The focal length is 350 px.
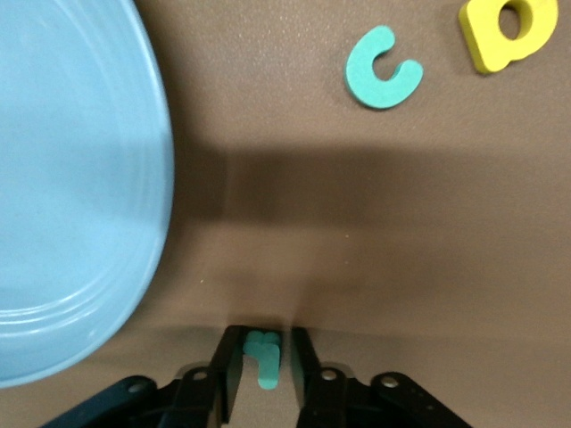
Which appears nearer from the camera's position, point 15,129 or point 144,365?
point 15,129

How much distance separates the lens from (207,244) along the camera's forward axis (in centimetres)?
14.2

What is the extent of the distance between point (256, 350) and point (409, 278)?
7.2cm

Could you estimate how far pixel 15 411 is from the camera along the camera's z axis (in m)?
0.17

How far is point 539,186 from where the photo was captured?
0.426ft

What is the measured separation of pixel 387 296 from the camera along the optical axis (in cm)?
14.6

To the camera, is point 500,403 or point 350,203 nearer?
point 350,203

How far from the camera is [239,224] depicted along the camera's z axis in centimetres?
13.9

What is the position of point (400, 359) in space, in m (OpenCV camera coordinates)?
(0.050, 0.064, 0.155)

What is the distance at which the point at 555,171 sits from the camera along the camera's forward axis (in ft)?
0.42

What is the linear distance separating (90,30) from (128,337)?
0.12 m

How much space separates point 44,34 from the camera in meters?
0.12

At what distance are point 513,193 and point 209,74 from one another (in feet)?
0.40

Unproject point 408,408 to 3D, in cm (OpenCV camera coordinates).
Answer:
(3.4, 5.5, 9.8)

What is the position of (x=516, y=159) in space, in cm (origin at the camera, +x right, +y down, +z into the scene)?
(8.5, -2.2, 12.7)

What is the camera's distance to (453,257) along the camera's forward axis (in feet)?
0.46

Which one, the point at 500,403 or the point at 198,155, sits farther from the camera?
the point at 500,403

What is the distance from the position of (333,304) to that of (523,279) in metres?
0.08

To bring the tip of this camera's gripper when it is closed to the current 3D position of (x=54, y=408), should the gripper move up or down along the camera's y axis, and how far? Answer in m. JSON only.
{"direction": "down", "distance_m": 0.034}

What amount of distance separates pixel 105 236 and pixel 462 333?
0.15 metres

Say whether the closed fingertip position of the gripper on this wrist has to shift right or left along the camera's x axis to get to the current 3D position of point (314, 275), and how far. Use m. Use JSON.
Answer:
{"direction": "right", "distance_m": 0.021}

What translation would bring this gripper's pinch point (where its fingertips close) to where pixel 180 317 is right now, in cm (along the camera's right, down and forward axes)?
(-3.8, -1.8, -1.1)

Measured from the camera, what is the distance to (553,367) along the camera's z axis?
0.15m

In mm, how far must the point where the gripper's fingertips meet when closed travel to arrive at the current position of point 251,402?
28

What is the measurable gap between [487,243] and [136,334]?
0.16 meters
